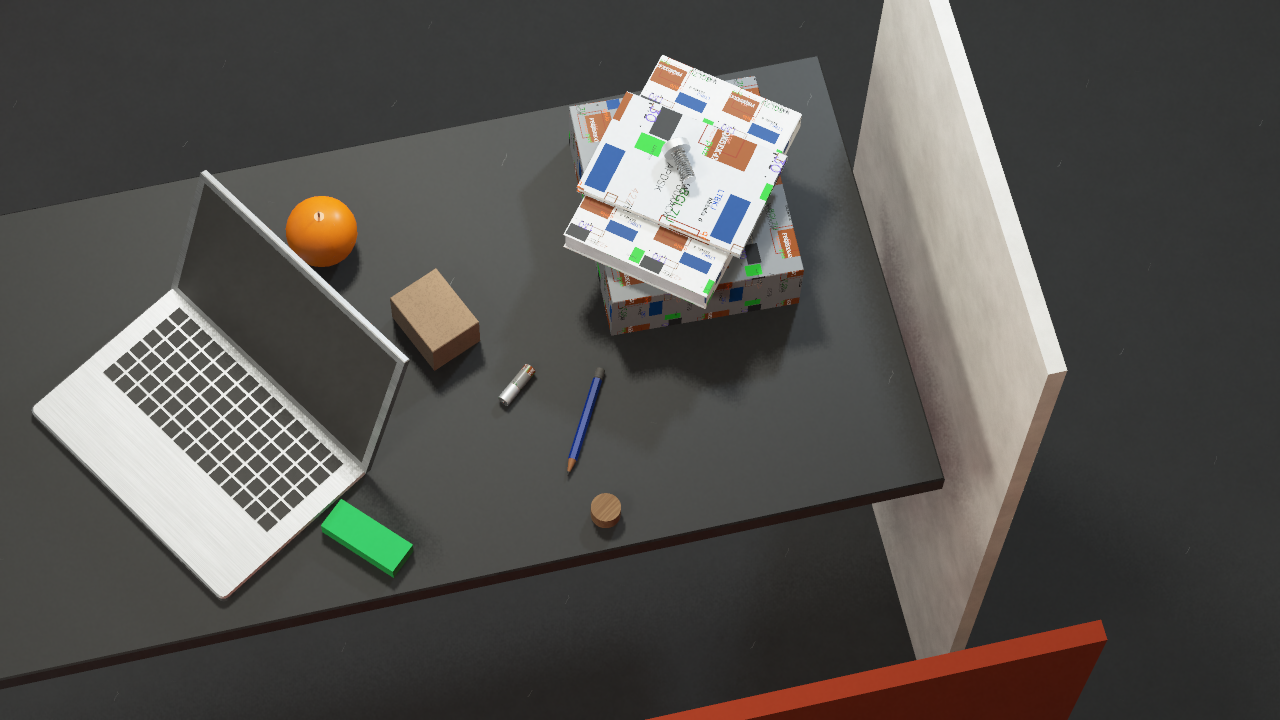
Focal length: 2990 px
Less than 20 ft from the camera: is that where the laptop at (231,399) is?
Yes.
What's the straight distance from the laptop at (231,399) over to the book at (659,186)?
Approximately 1.7 ft.
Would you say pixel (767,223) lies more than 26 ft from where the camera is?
No.
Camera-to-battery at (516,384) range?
Approximately 10.7 ft.
